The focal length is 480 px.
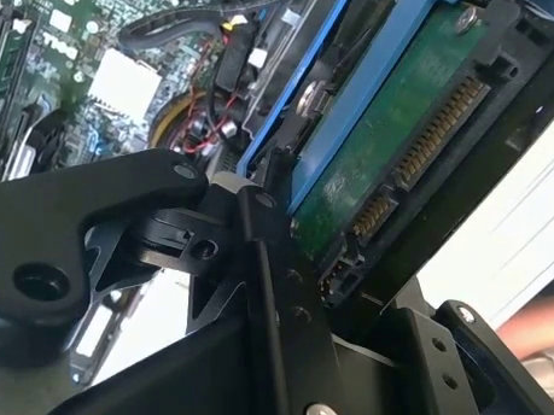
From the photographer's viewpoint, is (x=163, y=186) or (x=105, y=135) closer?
(x=163, y=186)

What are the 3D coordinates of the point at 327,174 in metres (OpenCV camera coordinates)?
(0.013, -0.009, 0.125)

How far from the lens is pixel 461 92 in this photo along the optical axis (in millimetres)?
91

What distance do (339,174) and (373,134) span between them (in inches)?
0.53

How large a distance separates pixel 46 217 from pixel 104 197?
13 mm

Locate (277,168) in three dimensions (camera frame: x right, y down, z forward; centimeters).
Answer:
(0.0, -1.1, 14.0)

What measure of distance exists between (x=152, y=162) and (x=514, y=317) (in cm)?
65.1

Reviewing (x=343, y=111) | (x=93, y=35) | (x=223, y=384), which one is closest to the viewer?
(x=223, y=384)

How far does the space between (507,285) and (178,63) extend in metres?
0.380

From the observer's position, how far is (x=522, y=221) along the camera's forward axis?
43.9cm

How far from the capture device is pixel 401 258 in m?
0.105

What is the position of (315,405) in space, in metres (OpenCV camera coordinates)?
(0.005, 0.028, 0.067)

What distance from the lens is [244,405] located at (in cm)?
7.0

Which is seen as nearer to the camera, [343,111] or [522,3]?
[522,3]

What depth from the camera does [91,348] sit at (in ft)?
1.340

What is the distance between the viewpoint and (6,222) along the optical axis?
0.074m

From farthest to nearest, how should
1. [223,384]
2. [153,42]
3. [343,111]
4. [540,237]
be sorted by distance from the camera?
[540,237] → [153,42] → [343,111] → [223,384]

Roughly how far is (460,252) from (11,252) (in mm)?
448

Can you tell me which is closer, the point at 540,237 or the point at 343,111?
the point at 343,111

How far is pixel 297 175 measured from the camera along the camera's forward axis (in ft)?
0.449

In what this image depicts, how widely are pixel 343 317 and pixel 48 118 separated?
31.3 cm

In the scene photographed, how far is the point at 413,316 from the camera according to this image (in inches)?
4.03

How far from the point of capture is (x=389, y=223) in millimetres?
103
